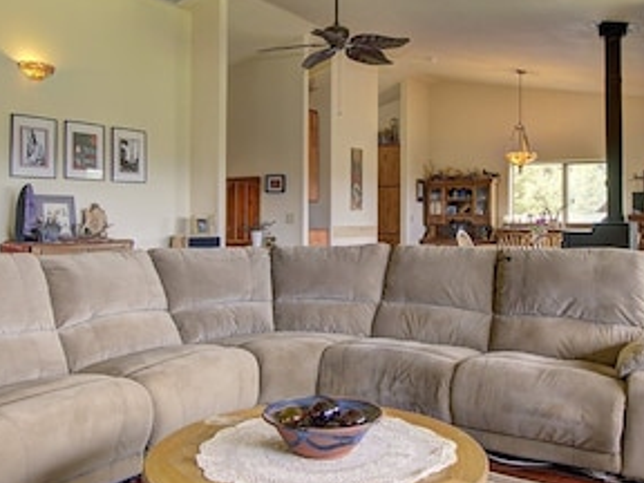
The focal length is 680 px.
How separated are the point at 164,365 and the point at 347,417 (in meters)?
1.30

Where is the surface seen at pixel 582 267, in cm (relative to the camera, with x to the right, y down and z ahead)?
(136, 13, 346)

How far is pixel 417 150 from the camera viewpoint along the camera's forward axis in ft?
36.6

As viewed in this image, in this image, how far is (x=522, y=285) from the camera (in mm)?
3608

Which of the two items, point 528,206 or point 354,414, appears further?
point 528,206

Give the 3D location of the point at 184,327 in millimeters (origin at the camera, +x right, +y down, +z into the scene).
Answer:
(-757, 477, 3784)

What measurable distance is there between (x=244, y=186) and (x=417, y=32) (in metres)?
2.88

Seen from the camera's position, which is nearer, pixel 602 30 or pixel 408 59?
pixel 602 30

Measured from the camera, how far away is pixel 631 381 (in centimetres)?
284

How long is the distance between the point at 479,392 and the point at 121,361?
5.48 feet

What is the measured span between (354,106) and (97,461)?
22.8 ft

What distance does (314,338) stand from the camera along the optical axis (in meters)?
3.79

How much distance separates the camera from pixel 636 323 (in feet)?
10.7

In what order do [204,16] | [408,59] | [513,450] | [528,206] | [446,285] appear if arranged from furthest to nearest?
[528,206] → [408,59] → [204,16] → [446,285] → [513,450]

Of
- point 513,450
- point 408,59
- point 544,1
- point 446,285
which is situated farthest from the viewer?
point 408,59

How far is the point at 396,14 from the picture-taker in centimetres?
641

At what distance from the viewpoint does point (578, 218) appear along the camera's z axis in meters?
10.4

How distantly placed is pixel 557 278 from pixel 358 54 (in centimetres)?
290

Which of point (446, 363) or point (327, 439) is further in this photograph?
point (446, 363)

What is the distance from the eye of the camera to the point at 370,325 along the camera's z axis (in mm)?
3986

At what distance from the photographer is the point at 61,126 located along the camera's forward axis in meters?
5.84

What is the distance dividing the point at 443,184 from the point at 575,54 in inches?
153

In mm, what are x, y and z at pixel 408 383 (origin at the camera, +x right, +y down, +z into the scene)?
(431, 700, 3332)
